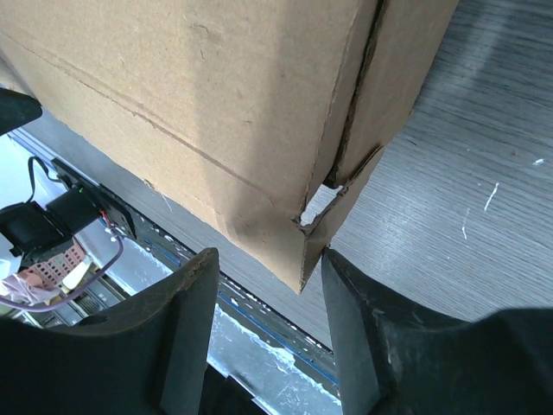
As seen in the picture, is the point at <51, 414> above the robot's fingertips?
No
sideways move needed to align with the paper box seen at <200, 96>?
Left by 0.7 in
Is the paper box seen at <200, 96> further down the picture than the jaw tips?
No
